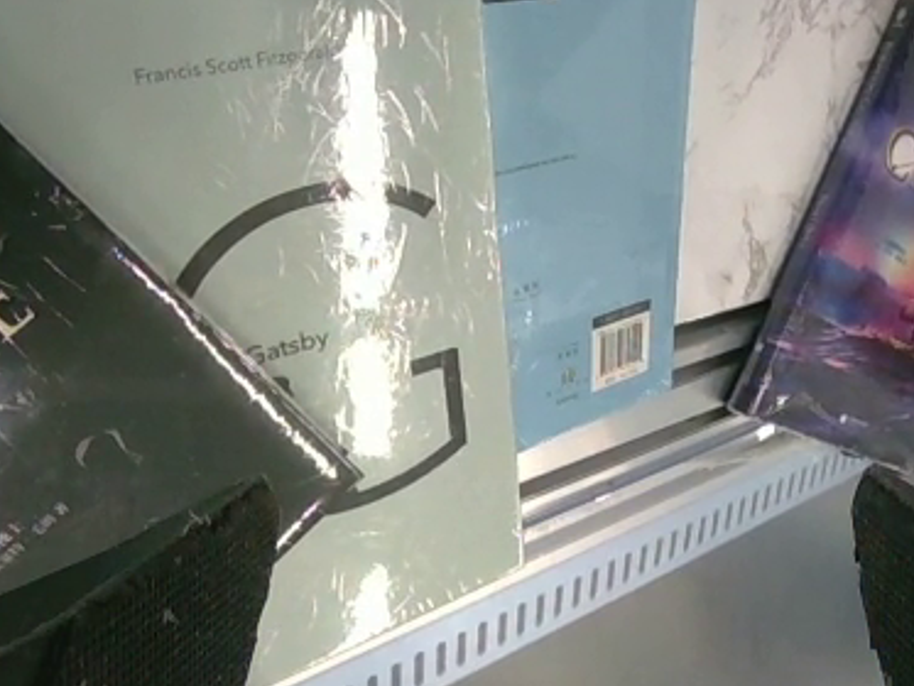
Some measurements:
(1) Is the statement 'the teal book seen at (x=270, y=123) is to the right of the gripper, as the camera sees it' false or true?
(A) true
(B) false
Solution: (B) false
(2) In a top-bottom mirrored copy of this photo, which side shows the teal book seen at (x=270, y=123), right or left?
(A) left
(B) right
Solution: (A) left
